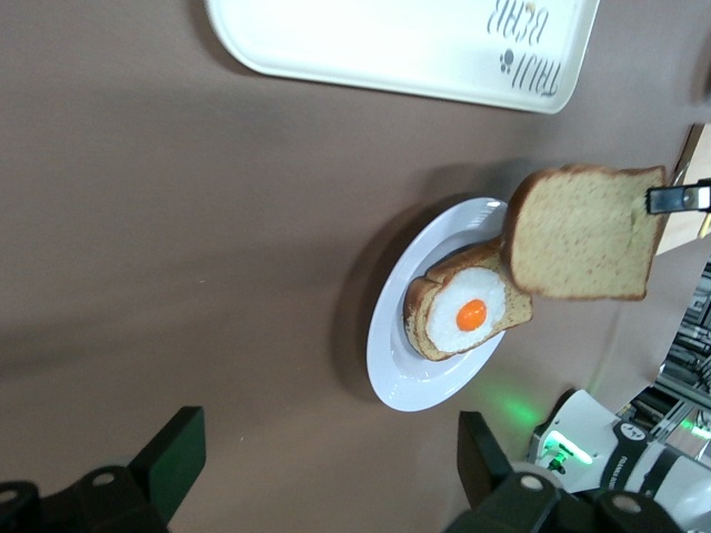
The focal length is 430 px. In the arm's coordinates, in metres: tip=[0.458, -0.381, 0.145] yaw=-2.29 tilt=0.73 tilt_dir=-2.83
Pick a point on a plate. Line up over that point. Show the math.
Plate: pixel (408, 382)
Spot straight below the gripper: (195, 290)
Error right in the image ~ 0.169 m
Error up in the image ~ -0.146 m
Image right, in the arm's axes = (cos(yaw), sin(yaw)) = (cos(-2.29), sin(-2.29)) = (-0.659, -0.752)
Image up, in the arm's axes = (-sin(yaw), cos(yaw)) = (0.752, -0.659)
Move = error right * image right + error up * image up = 0.169 * (-0.659, -0.752) + (-0.146) * (0.752, -0.659) = (-0.221, -0.031) m
Goal = tip + move = (0.458, -0.381) + (-0.221, -0.031) = (0.237, -0.412) m
Length of the move = sqrt((-0.221)**2 + (-0.031)**2) = 0.223 m
Already lined up (within 0.02 m)? 0.223 >= 0.02, so no
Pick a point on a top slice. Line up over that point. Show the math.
Top slice: pixel (581, 235)
Spot straight below the gripper: (195, 290)
Error right in the image ~ 0.295 m
Error up in the image ~ -0.006 m (measured in the arm's xy plane; from this camera angle, the point appears above the landing spot)
Image right, in the arm's axes = (cos(yaw), sin(yaw)) = (cos(-2.29), sin(-2.29)) = (-0.659, -0.752)
Image up, in the arm's axes = (-sin(yaw), cos(yaw)) = (0.752, -0.659)
Move = error right * image right + error up * image up = 0.295 * (-0.659, -0.752) + (-0.006) * (0.752, -0.659) = (-0.199, -0.218) m
Goal = tip + move = (0.458, -0.381) + (-0.199, -0.218) = (0.259, -0.599) m
Length of the move = sqrt((-0.199)**2 + (-0.218)**2) = 0.295 m
Already lined up (within 0.02 m)? 0.295 >= 0.02, so no
